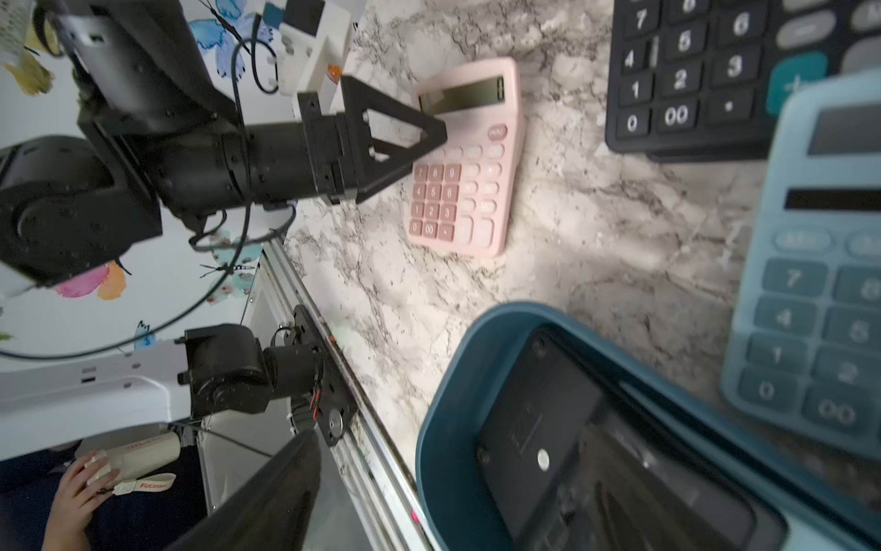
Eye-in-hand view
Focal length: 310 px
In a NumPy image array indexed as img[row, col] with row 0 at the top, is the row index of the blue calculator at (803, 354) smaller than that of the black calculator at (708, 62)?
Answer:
No
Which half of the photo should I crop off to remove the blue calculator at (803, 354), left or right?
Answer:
Right
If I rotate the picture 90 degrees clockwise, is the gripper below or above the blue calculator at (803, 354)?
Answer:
Above
